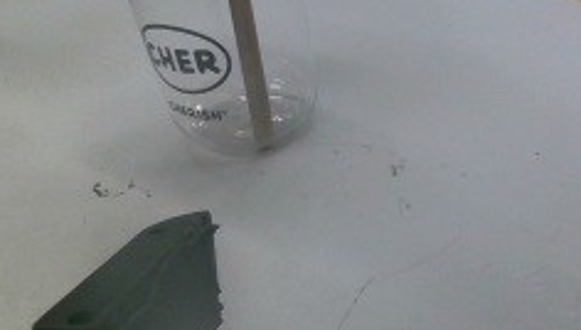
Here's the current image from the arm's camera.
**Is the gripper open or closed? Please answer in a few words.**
Cannot be determined; no gripper clearly visible.

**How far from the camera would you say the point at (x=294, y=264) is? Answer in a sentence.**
The range from the camera to the point at (x=294, y=264) is 195mm.

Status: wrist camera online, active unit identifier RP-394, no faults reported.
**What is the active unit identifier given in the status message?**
The active unit identifier is RP-394.

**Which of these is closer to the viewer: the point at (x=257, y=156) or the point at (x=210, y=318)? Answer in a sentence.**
In the comparison between the point at (x=257, y=156) and the point at (x=210, y=318), the closer to the camera is the point at (x=210, y=318).

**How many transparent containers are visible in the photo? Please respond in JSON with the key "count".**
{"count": 1}

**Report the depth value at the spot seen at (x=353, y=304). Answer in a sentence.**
From the lens, the spot seen at (x=353, y=304) is about 175mm away.

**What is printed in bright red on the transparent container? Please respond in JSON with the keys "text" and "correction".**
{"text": "CHER, with smaller lettering below it", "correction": "The printing is dark grey, not bright red."}

